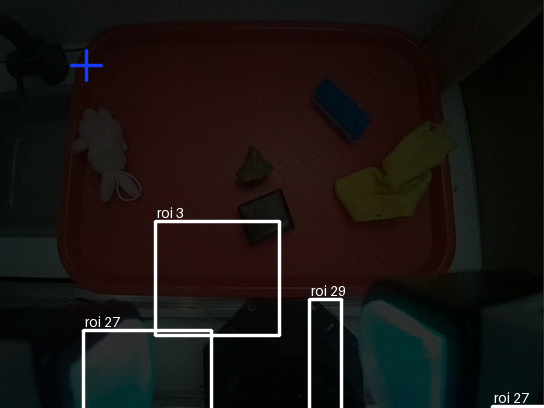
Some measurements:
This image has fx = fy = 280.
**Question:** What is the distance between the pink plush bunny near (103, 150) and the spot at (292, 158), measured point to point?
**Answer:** 18.9 cm

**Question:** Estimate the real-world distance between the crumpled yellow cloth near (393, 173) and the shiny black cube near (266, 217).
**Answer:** 13.4 cm

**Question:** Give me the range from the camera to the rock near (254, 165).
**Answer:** 26.7 cm

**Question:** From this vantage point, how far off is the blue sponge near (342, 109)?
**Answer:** 28.7 cm

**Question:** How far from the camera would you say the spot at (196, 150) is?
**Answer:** 29.5 cm

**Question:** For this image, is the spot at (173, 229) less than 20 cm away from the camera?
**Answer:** no

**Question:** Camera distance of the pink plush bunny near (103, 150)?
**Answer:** 26.7 cm

